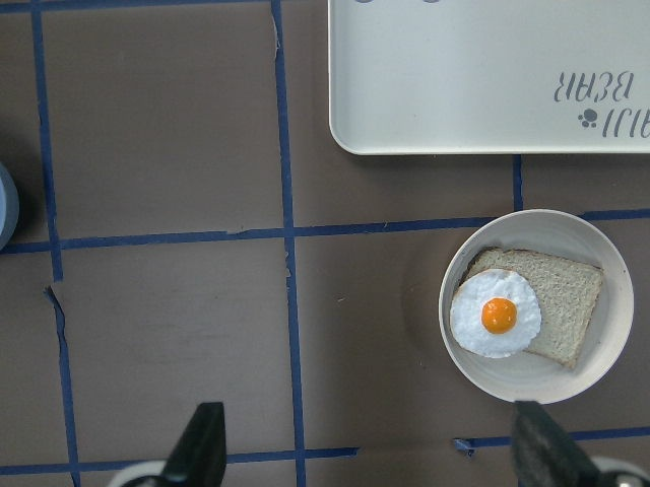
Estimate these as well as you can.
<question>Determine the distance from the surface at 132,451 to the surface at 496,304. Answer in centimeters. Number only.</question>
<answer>41.3</answer>
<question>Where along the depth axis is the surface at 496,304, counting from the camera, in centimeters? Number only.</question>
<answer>46.7</answer>
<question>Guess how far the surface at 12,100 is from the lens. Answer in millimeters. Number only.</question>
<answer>477</answer>
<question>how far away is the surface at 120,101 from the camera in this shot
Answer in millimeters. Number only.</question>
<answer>479</answer>
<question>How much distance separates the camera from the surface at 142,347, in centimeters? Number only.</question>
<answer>49.6</answer>
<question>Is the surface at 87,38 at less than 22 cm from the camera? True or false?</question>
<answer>False</answer>
